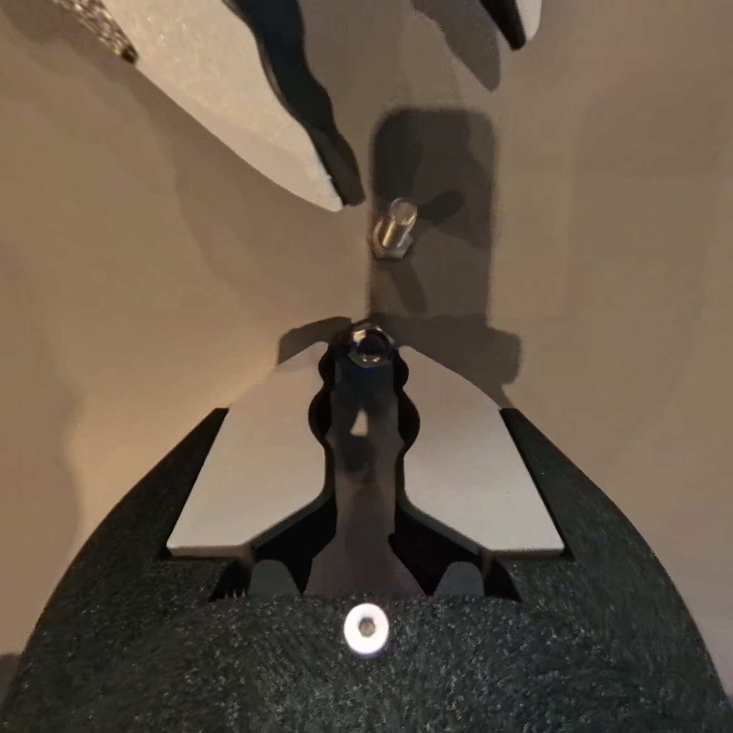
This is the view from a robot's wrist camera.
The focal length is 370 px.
Pixel (595,297) appears at a camera distance of 6.2 inches.
Along the camera's viewing axis, pixel (437,498) is 2.7 inches out.
Measured from the camera, pixel (274,225) is 5.8 inches away.
Pixel (280,197) lies at roughly 5.8 inches from the camera.
Pixel (201,497) is at a depth of 2.8 inches.
From the viewpoint of this photo, pixel (507,507) is 2.7 inches away.
